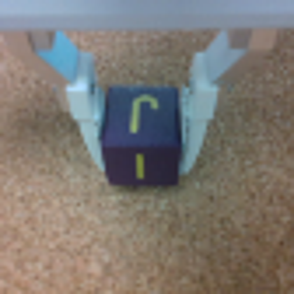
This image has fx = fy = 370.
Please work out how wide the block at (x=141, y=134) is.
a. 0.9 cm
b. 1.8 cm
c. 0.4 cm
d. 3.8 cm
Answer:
d.
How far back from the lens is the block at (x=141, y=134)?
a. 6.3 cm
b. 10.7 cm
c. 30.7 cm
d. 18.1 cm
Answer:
d.
